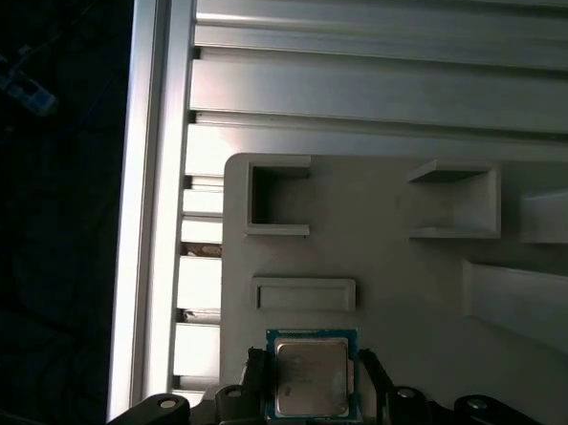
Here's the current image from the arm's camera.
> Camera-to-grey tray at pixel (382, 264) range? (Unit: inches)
8.6 inches.
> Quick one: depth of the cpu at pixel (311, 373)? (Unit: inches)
About 5.8 inches.
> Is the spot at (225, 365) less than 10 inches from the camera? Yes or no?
Yes.
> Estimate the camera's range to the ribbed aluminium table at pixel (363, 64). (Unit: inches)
I'd say 9.2 inches.
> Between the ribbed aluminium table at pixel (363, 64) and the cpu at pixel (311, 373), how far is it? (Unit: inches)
approx 7.1 inches
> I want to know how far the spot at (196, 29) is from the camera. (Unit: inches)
9.1 inches.
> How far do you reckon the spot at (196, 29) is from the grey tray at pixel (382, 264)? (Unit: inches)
About 7.1 inches apart.
